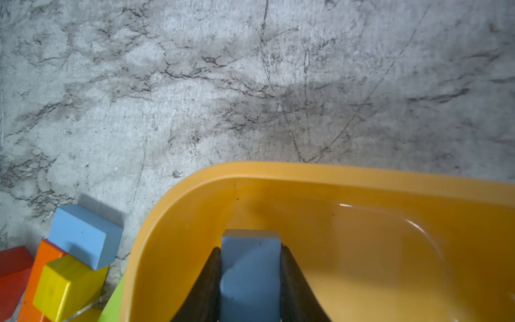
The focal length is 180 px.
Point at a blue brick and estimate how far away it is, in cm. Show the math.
Location: (83, 234)
Edge pixels: (53, 220), (116, 253)
Apparent span = √((116 - 53)² + (253 - 220)²) = 71 px
True span ≈ 6.4 cm
Depth = focal length × true span / apparent span = 180 × 6.4 / 71 = 16.2 cm
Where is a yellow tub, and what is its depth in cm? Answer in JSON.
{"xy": [401, 243], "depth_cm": 10.2}
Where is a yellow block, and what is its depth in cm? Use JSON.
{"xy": [94, 312], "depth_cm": 15.4}
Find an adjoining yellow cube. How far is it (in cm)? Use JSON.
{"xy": [70, 285], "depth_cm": 13.3}
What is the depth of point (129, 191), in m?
0.160
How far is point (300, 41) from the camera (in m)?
0.134
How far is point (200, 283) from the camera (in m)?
0.070
